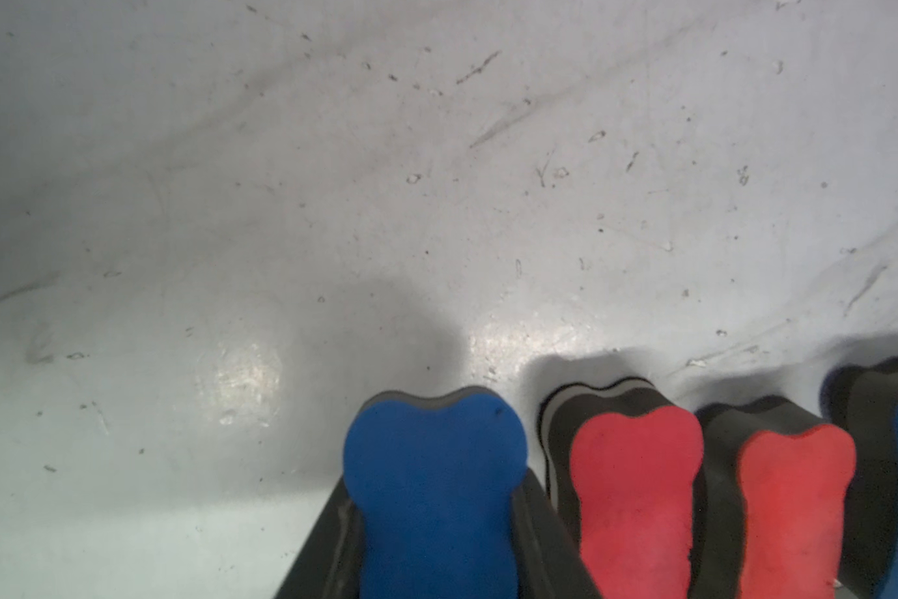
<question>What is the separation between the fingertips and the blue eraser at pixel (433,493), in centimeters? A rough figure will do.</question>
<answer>2</answer>
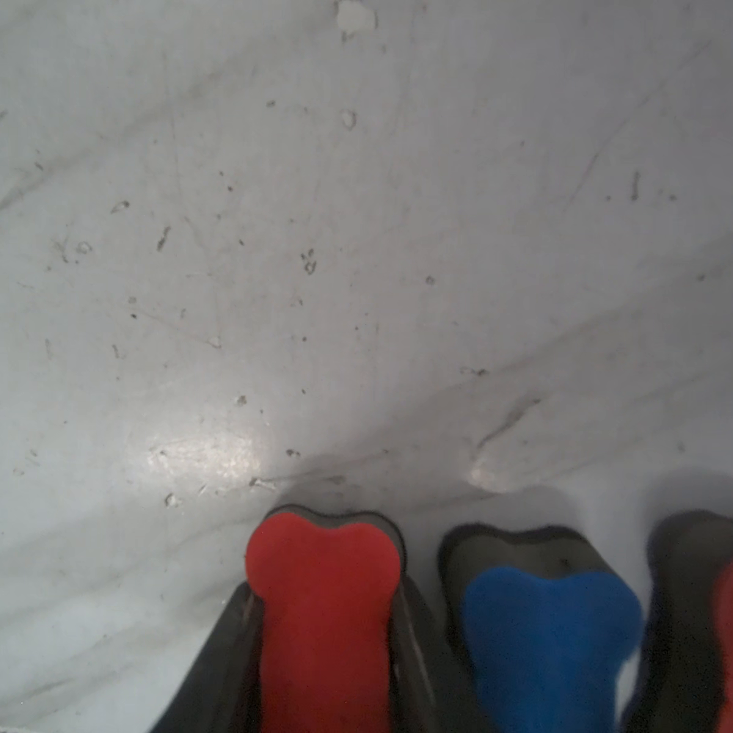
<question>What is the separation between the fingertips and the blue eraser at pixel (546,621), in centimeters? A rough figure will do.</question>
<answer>5</answer>
